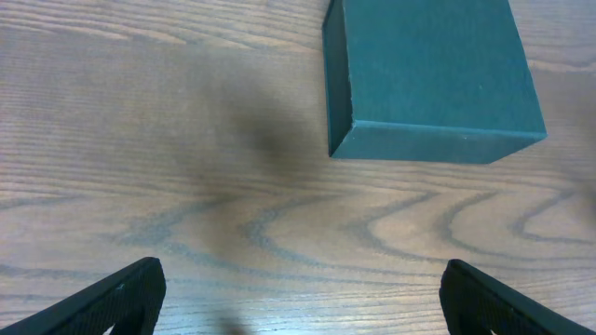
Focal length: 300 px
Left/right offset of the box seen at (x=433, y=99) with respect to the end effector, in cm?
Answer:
right: 12.5 cm
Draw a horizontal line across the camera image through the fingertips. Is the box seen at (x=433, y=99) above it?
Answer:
yes
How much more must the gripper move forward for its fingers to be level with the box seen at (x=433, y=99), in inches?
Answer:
8.3 in
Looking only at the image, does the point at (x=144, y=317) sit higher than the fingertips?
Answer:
no
